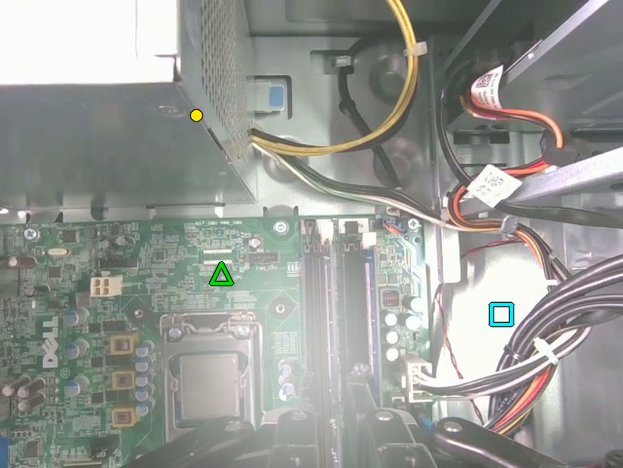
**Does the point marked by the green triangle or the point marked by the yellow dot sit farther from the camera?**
the point marked by the green triangle

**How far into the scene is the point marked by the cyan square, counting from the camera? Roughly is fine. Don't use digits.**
twenty-three centimetres

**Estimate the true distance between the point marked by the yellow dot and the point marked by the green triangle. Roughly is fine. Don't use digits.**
thirteen centimetres

